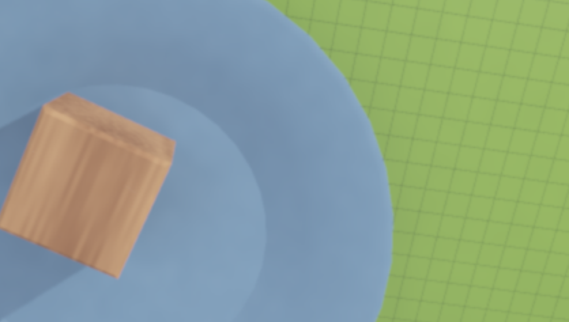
Q1. Which is farther from the spot the photo was taken from, the cube at (86, 184) or the spot at (474, 246)?
A1. the spot at (474, 246)

Q2. Need the closer of the spot at (351, 4) and the spot at (132, 154) to the camera.
A2. the spot at (132, 154)

Q3. Using depth, how far is the cube at (86, 184) from the plate at (207, 264)? A rough figure will do. Don't use digits.
A3. seven centimetres

